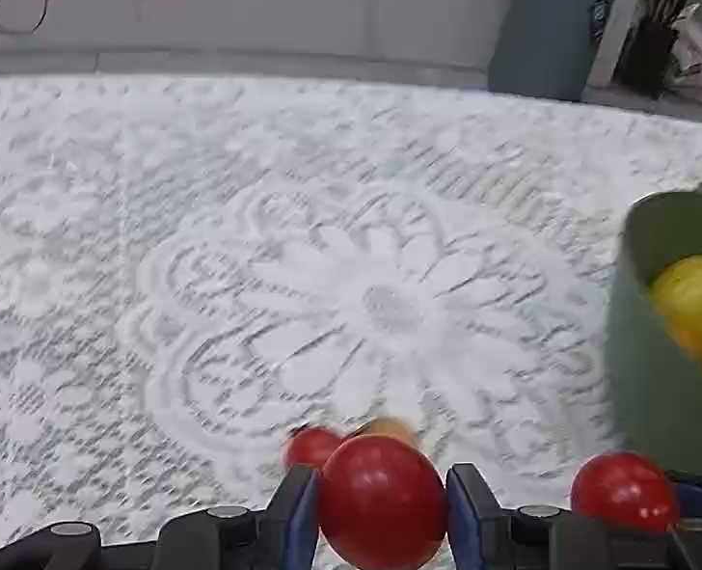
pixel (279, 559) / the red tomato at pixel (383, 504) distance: 40 millimetres
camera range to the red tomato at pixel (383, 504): 140 millimetres
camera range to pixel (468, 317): 368 millimetres
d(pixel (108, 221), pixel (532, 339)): 238 millimetres
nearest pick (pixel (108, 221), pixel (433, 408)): Pixel (433, 408)
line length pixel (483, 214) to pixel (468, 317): 109 millimetres
